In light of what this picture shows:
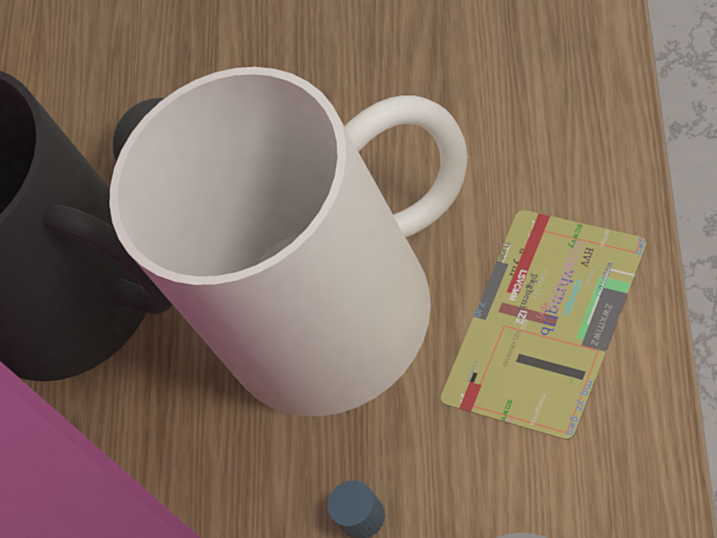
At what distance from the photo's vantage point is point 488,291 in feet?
2.10

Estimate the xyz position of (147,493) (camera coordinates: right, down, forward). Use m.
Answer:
(-0.062, 0.066, 0.491)

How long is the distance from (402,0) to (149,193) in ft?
0.59

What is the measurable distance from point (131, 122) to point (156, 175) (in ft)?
0.29

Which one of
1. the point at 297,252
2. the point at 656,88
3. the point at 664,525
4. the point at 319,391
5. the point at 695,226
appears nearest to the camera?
the point at 297,252

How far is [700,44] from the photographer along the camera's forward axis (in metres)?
1.54

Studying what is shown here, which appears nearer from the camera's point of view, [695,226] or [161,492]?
[161,492]

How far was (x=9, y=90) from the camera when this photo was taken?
630 mm

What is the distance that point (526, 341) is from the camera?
62.6 centimetres

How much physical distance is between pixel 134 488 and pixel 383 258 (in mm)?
146

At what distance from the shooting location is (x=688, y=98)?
151.5 centimetres

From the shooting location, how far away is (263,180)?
2.099 feet

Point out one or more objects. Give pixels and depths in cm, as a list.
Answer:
- cap [356, 509]: 59.8 cm

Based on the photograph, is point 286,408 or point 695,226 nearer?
point 286,408

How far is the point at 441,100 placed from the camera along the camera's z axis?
27.17 inches

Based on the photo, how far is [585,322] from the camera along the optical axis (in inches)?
24.52

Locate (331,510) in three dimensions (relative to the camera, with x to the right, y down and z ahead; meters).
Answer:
(-0.010, 0.088, 0.601)

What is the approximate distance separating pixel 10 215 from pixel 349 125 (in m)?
0.13
